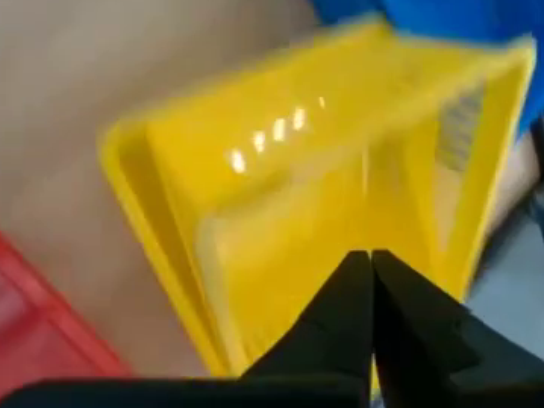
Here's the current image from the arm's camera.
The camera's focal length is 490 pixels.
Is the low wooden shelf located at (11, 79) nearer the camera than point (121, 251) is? yes
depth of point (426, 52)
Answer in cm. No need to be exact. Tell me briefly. Approximately 16 cm.
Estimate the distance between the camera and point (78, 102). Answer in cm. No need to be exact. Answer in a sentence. Its depth is about 21 cm.
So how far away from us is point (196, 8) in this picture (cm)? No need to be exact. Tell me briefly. 22 cm.
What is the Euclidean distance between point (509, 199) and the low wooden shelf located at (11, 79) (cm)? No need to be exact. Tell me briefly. 56 cm
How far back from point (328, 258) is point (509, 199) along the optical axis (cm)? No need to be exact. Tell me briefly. By about 35 cm.
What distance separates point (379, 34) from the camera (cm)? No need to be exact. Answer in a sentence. It's about 18 cm away.
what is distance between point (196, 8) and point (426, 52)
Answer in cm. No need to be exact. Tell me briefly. 11 cm or so.
